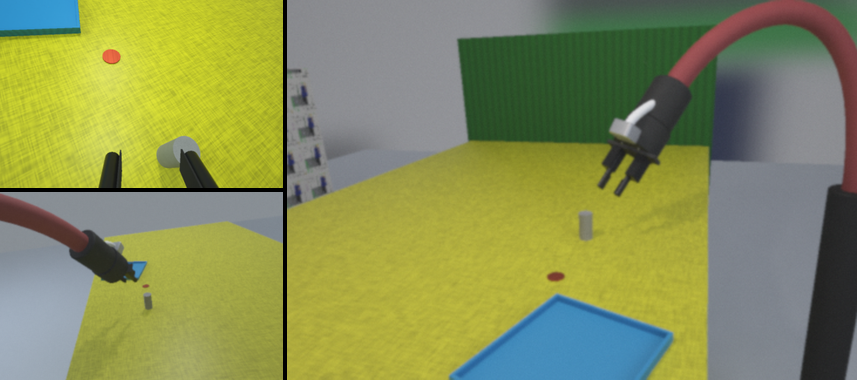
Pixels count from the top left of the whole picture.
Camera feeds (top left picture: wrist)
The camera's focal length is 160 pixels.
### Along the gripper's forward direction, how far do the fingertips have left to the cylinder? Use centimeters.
4.3 centimeters

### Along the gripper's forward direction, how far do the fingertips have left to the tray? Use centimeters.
20.1 centimeters

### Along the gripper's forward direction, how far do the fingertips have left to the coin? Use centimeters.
15.4 centimeters

